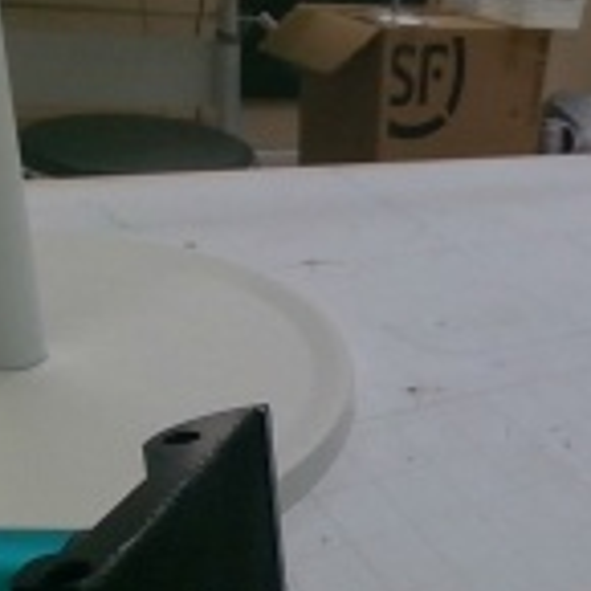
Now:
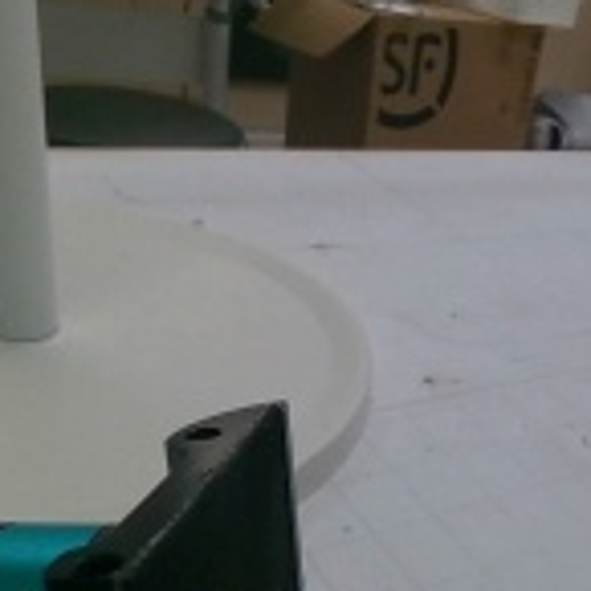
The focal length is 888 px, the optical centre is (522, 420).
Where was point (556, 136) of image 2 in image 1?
[568, 138]
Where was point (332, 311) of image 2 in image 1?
[316, 326]
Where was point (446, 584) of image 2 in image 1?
out of view
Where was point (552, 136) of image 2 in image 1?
[564, 139]
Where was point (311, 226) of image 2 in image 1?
[302, 242]
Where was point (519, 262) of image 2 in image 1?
[509, 269]
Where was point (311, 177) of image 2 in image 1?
[305, 194]
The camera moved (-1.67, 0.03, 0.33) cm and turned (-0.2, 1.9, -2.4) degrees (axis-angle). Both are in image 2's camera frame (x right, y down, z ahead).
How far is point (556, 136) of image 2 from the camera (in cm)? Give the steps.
Same point in image 1: (568, 138)
Lens distortion: small
Corrected for the turn = (568, 138) rotated by (0.2, -1.9, 2.4) degrees = (550, 137)
Parallax in x = 550 − 556 = -6 px, too small to triangulate
Depth by eye ≈ 259.3 cm
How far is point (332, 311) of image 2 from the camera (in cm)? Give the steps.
Same point in image 1: (316, 326)
Lens distortion: small
Corrected for the turn = (316, 326) rotated by (0.2, -1.9, 2.4) degrees = (289, 313)
Parallax in x = 289 − 332 = -43 px
Pixels from centre = 289 − 522 = -233 px
Depth = (focal length × move right − pixels from centre × move ahead) ÷ parallax = (888 × (-1.67) − (-233) × 0.33) ÷ (-43) = (-1482.96 − (-76.89)) ÷ (-43) = -1406.07 ÷ (-43) = 32.7 cm
